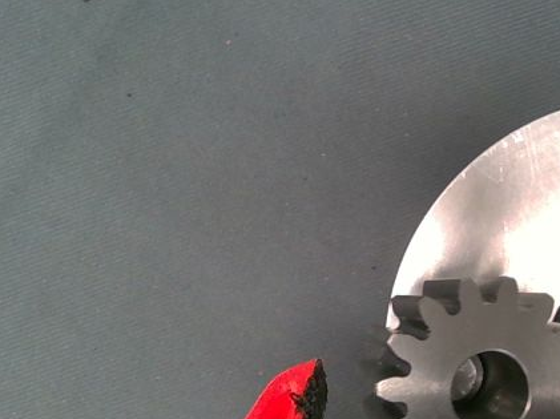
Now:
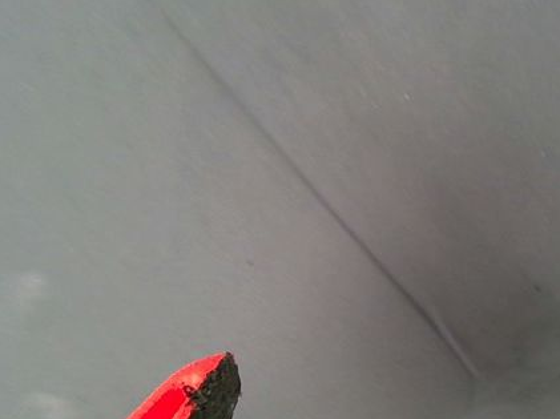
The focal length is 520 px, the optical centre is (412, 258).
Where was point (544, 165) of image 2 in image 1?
out of view
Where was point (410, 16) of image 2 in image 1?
out of view
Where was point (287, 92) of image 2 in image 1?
out of view
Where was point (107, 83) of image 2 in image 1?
out of view
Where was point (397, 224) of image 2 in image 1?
out of view
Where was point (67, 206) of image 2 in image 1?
out of view
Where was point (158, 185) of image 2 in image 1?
out of view
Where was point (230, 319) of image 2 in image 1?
out of view
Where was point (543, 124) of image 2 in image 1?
out of view
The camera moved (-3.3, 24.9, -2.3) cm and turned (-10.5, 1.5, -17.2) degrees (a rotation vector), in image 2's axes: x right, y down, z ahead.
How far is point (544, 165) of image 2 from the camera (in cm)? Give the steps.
Same point in image 1: out of view, so can't triangulate
Estimated depth ≈ 21.3 cm
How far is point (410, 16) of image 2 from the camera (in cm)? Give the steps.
Same point in image 1: out of view, so can't triangulate
Estimated depth ≈ 20.0 cm
